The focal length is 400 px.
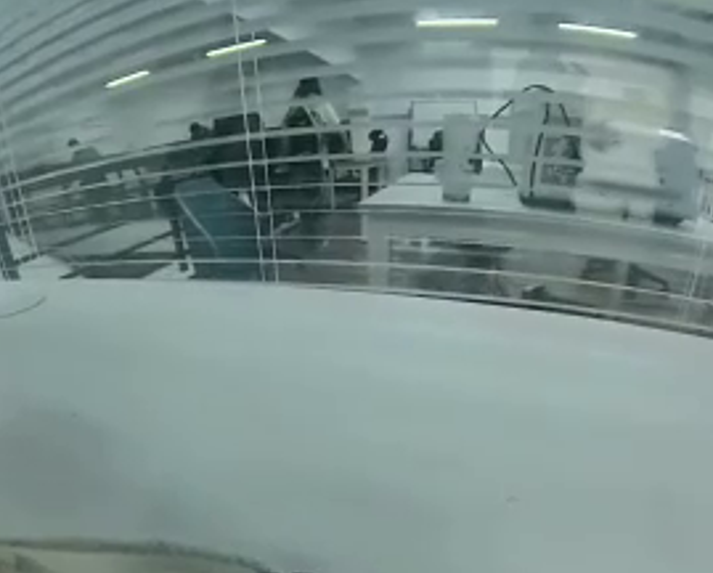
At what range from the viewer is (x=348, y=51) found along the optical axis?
342 mm

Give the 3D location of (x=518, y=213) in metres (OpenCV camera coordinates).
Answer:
(0.137, -0.065, 0.347)

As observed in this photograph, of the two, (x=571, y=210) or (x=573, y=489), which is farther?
(x=571, y=210)

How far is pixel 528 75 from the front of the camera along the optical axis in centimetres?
31.5

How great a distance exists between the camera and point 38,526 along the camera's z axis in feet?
0.38

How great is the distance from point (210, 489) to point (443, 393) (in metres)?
0.13

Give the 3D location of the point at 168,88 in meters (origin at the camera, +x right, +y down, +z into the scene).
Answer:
(-0.184, -0.212, 0.385)

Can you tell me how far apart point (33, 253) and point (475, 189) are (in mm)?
578

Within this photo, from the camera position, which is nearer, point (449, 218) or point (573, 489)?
point (573, 489)

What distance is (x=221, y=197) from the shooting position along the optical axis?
1.302 feet

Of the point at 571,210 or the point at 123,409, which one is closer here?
the point at 123,409

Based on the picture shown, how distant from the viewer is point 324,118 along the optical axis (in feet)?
1.18

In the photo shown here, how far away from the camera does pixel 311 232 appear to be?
386 mm

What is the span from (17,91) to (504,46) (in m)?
0.57

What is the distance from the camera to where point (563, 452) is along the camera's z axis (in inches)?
6.83

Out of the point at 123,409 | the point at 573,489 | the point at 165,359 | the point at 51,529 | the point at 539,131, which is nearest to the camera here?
the point at 51,529

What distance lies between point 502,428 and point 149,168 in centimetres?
42.2

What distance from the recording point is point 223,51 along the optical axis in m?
0.36

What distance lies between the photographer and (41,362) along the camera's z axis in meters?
0.25

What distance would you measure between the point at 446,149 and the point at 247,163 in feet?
0.59

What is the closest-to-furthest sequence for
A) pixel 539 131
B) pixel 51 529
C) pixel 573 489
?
pixel 51 529 < pixel 573 489 < pixel 539 131

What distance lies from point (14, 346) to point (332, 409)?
0.964ft

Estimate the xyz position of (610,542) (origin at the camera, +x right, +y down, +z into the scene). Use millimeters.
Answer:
(103, 91, 125)
